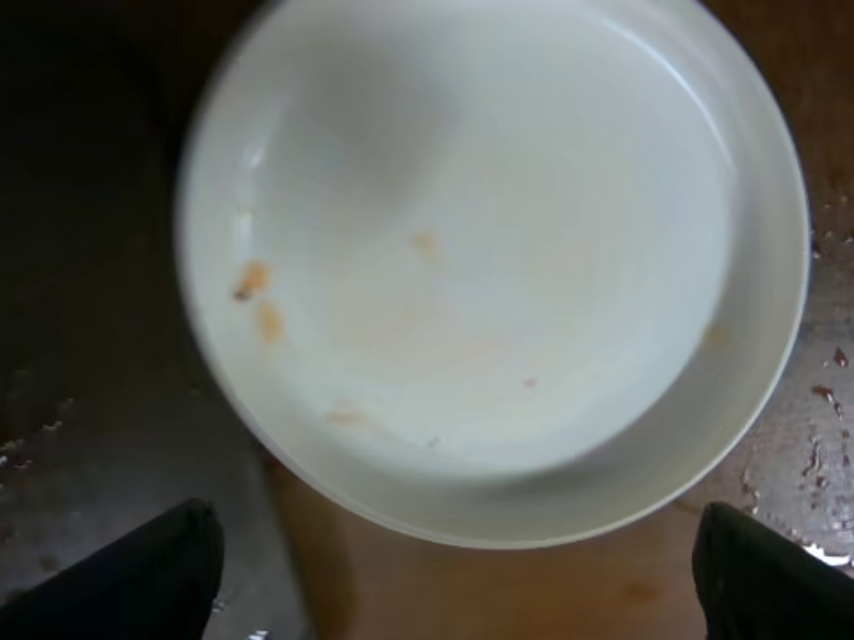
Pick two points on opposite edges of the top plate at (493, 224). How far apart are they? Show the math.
True size: about 19.5 cm
Opposite edges: (182, 273), (806, 273)
Apparent size = 806 - 182 = 624 px
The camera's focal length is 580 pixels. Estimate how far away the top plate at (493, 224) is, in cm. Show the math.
Depth = focal length * true size / apparent size = 580 * 19.5 / 624 = 18.1 cm
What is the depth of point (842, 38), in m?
0.165
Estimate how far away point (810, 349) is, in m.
0.190
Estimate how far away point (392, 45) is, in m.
0.171
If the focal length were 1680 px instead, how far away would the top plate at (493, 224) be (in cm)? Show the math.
Depth = focal length * true size / apparent size = 1680 * 19.5 / 624 = 52.5 cm
